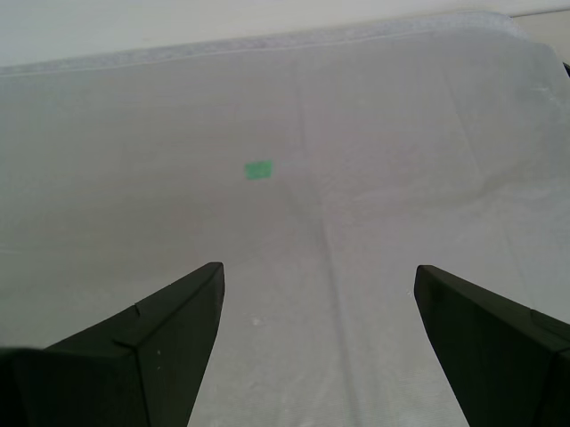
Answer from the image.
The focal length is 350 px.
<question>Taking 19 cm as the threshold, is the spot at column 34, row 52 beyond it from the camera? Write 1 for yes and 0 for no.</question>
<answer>1</answer>
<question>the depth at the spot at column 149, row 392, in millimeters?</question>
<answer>That's 61 mm.</answer>
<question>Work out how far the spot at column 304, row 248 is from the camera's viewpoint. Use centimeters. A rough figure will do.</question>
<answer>Maybe 32 cm.</answer>
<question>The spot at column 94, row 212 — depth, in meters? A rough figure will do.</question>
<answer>0.33 m or so.</answer>
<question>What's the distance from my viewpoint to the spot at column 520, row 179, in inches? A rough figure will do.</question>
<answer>The camera is 14 in from the spot at column 520, row 179.</answer>
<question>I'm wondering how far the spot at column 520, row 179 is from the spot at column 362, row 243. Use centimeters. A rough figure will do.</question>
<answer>Roughly 18 cm.</answer>
